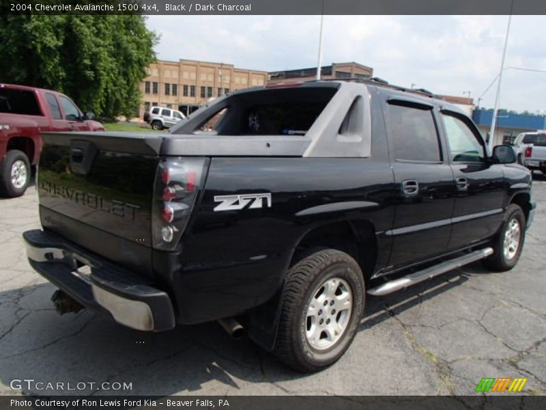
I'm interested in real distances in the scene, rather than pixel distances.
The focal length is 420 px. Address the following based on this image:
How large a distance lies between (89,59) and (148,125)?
1858 centimetres

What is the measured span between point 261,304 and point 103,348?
4.16 feet

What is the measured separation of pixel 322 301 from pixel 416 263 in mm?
1252

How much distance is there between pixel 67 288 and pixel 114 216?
55cm

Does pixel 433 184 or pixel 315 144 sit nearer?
pixel 315 144

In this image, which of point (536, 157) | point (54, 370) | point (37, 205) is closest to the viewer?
point (54, 370)

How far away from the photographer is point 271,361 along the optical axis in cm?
284

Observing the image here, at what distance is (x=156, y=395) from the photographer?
243cm

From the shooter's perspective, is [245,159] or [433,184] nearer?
[245,159]

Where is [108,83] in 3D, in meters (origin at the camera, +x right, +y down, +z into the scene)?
(-7.98, -5.90, 20.12)

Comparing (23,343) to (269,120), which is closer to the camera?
(23,343)

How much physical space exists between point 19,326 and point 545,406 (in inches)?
143

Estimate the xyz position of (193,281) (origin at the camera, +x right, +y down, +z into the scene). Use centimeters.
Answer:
(-40, 39, 209)

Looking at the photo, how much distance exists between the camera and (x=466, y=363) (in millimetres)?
2969

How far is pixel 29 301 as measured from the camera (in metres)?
3.54

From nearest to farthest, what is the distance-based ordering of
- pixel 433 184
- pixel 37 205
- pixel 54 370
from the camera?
pixel 54 370, pixel 433 184, pixel 37 205

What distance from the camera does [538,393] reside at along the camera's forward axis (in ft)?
8.73

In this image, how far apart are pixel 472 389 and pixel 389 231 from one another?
1.15 m

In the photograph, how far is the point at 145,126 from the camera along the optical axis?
34.4m

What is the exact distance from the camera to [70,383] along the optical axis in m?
2.48

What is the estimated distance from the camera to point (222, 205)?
6.95 ft

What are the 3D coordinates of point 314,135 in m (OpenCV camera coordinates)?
(0.27, -0.45, 2.71)

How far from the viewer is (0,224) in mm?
5750
